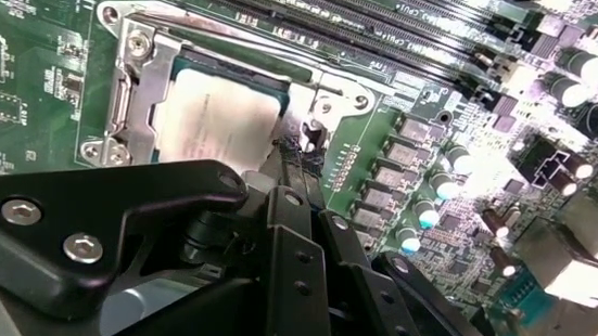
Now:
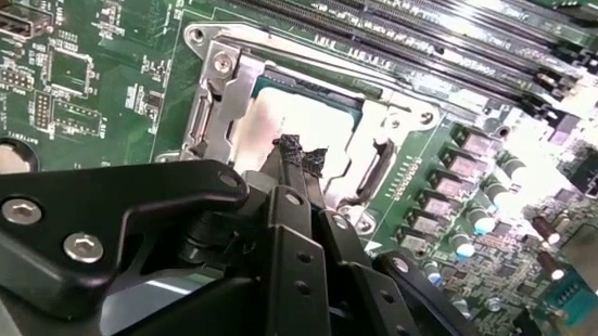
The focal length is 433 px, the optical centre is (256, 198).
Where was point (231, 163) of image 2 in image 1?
[157, 151]
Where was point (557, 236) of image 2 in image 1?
[505, 230]
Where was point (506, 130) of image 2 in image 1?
[447, 116]
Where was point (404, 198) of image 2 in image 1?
[345, 189]
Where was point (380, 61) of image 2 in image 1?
[307, 40]
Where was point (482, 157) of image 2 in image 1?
[423, 145]
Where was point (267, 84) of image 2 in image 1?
[187, 65]
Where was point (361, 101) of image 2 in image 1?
[288, 83]
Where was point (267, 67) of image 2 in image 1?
[185, 47]
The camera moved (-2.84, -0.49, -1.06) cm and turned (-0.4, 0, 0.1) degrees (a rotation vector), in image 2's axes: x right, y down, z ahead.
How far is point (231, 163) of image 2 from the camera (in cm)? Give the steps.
In image 1: (157, 151)
Lens distortion: small
Corrected for the turn = (157, 151) rotated by (0.4, 0, -0.1) degrees = (157, 148)
Parallax in x = 157 − 231 = -74 px
Pixels from centre = 157 − 256 = -99 px
Depth = (focal length × move right − pixels from centre × move ahead) / parallax = (433 × (-2.84) − (-99) × (-1.06)) / (-74) = (-1229.72 − 104.94) / (-74) = -1334.66 / (-74) = 18.0 cm
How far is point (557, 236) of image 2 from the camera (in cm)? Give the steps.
In image 1: (505, 230)
Lens distortion: small
Corrected for the turn = (505, 230) rotated by (0.4, 0, -0.1) degrees = (505, 227)
Parallax in x = 505 − 557 = -52 px
Pixels from centre = 505 − 256 = 249 px
Depth = (focal length × move right − pixels from centre × move ahead) / parallax = (433 × (-2.84) − 249 × (-1.06)) / (-52) = (-1229.72 − (-263.94)) / (-52) = -965.78 / (-52) = 18.6 cm
